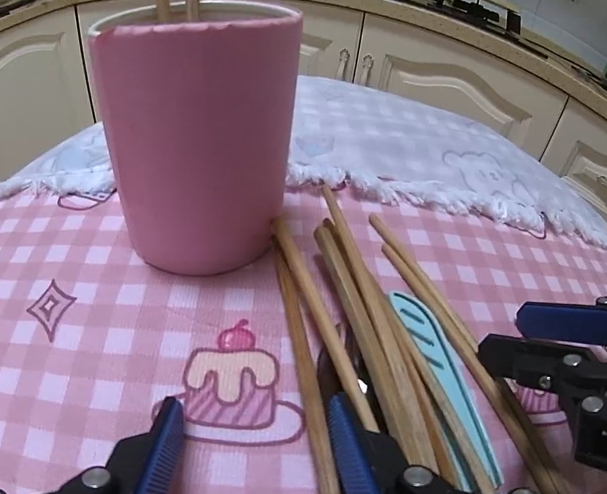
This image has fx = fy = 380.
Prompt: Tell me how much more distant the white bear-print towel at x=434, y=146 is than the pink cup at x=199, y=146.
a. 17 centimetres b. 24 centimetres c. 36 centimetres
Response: a.

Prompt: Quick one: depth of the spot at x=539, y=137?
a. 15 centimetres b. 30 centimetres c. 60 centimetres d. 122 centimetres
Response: c.

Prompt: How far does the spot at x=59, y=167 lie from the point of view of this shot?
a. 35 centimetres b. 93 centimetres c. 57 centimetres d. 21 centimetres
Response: d.

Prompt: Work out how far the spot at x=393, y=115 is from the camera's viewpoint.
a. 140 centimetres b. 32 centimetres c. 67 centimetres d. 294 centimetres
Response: b.

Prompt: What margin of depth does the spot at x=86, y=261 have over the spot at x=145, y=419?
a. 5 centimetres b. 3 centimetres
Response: a.

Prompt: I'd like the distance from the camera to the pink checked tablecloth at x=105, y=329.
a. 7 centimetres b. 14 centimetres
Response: b.

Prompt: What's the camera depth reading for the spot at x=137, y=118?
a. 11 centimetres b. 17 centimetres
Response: a.

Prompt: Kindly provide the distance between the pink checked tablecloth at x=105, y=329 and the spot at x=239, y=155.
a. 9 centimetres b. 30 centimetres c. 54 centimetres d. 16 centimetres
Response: a.

